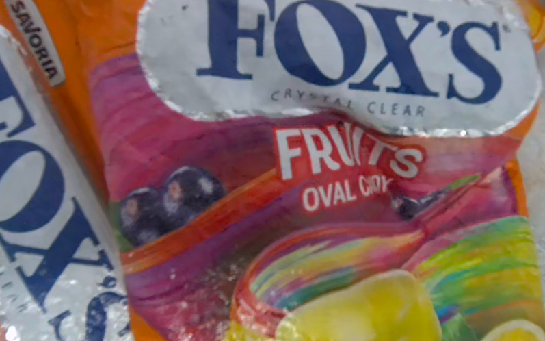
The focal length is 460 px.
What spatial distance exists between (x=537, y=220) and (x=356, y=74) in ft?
0.324

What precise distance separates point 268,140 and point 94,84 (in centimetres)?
4.1

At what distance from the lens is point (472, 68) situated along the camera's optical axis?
111mm

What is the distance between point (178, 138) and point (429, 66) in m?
0.062

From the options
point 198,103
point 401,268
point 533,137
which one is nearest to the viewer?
point 198,103

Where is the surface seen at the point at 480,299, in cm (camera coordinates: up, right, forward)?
(-3.5, 6.1, 13.4)

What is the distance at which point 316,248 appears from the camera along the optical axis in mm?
111

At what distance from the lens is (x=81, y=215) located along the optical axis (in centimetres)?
12.5

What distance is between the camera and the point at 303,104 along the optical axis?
108mm

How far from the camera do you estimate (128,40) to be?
0.103m

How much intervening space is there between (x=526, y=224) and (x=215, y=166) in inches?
3.85

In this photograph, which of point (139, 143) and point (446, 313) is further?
point (446, 313)

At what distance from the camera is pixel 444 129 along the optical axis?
0.115 metres

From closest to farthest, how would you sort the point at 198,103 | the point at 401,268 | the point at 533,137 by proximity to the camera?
the point at 198,103 < the point at 401,268 < the point at 533,137

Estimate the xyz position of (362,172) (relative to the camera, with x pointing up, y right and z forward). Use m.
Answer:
(0.000, 0.023, 0.118)

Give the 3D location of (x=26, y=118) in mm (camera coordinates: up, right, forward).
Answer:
(13, -61, 119)

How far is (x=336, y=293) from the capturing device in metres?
0.113

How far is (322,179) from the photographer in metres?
0.111

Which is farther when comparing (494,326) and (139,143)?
(494,326)

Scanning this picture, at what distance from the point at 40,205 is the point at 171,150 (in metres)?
0.041

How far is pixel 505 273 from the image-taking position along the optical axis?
0.443 feet

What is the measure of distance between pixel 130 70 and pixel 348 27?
0.165 feet

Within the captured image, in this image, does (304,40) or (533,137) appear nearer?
(304,40)
